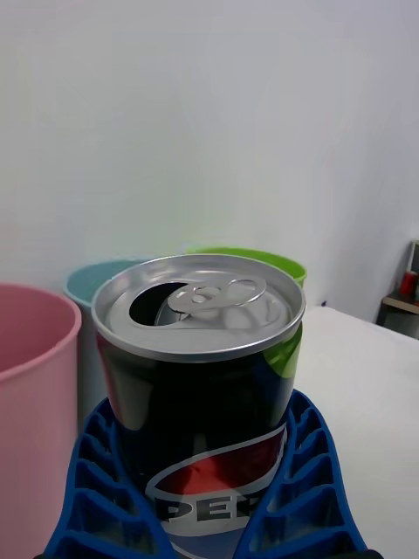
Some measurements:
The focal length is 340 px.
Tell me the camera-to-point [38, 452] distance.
9 inches.

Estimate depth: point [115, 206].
16 inches.

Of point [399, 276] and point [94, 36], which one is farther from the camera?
Point [399, 276].

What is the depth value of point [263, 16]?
19 inches.

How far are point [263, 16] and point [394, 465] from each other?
25 inches.

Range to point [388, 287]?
58 inches.

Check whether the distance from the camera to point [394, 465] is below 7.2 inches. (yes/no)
No.

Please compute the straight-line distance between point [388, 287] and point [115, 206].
55 inches.

